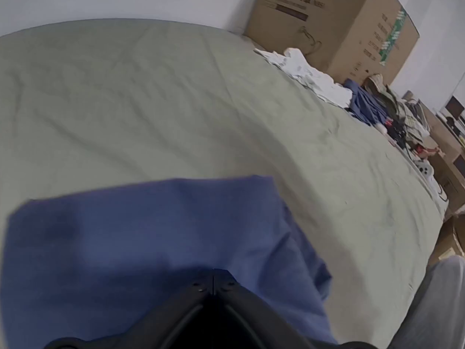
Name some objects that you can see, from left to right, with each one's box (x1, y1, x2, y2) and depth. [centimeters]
1. white cloth: [255, 48, 353, 109]; 61.2 cm
2. dark blue garment: [343, 79, 389, 125]; 58.4 cm

